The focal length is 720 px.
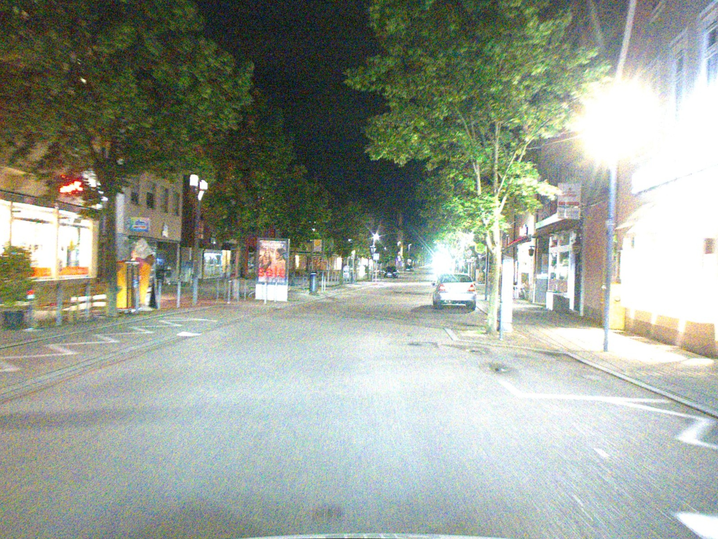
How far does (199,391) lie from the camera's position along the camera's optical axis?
28.7 feet

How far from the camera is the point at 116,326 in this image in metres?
16.7

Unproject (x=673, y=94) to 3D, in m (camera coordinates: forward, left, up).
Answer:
(16.94, -7.30, 3.88)

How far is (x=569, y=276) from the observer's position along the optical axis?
2939 centimetres

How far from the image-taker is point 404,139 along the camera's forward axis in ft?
51.8

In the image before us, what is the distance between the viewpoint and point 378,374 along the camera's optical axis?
1074cm

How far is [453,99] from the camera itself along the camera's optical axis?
1623 cm

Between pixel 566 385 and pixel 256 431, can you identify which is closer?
pixel 256 431

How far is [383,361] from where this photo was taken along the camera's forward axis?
12.3 m

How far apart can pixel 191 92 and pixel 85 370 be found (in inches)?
301

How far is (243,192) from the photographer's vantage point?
3004cm

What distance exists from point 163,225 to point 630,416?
3655 cm

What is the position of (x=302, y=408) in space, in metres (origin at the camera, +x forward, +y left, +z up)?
(8.02, 0.63, -1.46)

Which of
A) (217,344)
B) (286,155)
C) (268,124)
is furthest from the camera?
(286,155)

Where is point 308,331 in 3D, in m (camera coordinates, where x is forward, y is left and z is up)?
(17.44, 1.20, -1.43)

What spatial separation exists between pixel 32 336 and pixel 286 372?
6.08 m

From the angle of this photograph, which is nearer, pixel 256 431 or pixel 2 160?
pixel 256 431

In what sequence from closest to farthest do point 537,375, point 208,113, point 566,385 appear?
point 566,385, point 537,375, point 208,113

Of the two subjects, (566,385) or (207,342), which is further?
(207,342)

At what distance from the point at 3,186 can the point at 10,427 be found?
703 inches

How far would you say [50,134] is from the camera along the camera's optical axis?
15.1 m

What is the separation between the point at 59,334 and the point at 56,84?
16.2ft

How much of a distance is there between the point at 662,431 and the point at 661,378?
3759 mm
